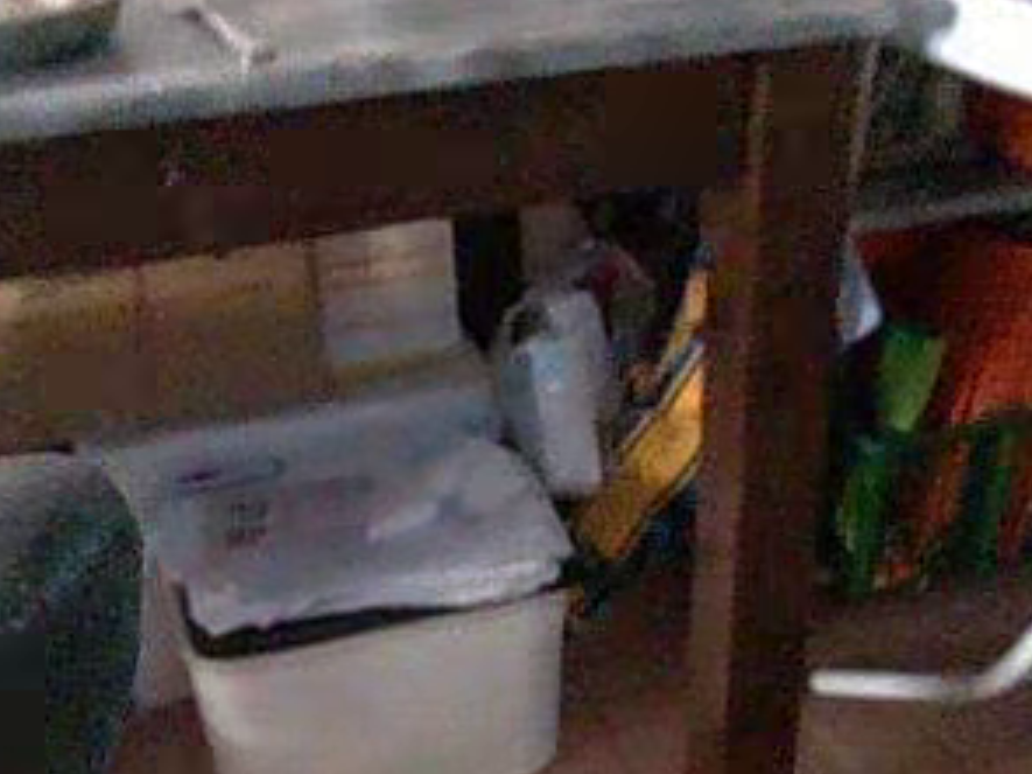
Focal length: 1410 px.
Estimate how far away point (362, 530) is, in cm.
117.3
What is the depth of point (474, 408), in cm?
125.3
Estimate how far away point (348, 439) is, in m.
1.244
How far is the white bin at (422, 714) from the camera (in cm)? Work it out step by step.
Physical span ≈ 29.5 cm
Endpoints: (209, 746), (559, 694)
Span in pixels = sqrt((559 - 209)^2 + (746 - 694)^2) = 354 px
Depth = focal length * physical span / span in pixels = 1410 * 29.5 / 354 = 117.5 cm
